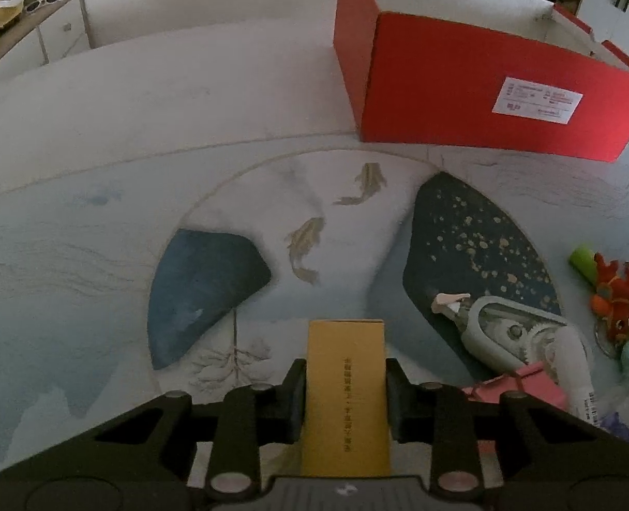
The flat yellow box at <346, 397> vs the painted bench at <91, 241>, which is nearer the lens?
the flat yellow box
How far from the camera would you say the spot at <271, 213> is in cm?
roughly 24.3cm
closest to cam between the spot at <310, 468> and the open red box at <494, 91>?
the spot at <310, 468>
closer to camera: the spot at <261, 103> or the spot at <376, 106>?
the spot at <376, 106>
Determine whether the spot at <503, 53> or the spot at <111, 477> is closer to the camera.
the spot at <111, 477>
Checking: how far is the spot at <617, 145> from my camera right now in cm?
roughly 28.5cm
